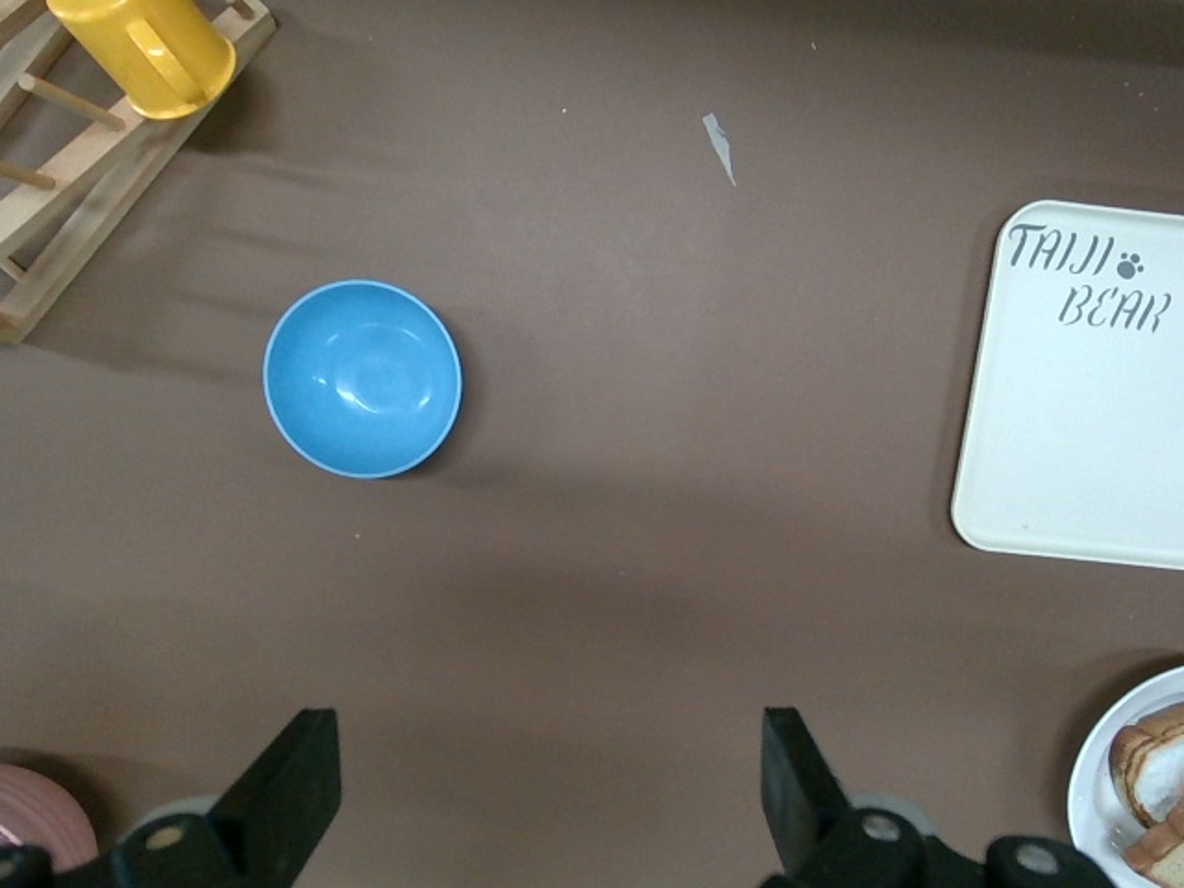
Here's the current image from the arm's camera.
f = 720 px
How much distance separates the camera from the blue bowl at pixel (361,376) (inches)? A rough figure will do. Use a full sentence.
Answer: The z-distance from the camera to the blue bowl at pixel (361,376) is 21 inches.
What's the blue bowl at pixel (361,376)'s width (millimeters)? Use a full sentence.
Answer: For the blue bowl at pixel (361,376), the width is 136 millimeters.
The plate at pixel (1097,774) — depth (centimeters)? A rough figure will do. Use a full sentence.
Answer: The plate at pixel (1097,774) is at a depth of 58 centimeters.
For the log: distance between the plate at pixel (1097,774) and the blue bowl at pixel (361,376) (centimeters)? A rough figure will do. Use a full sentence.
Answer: As the crow flies, the plate at pixel (1097,774) to the blue bowl at pixel (361,376) is 66 centimeters.
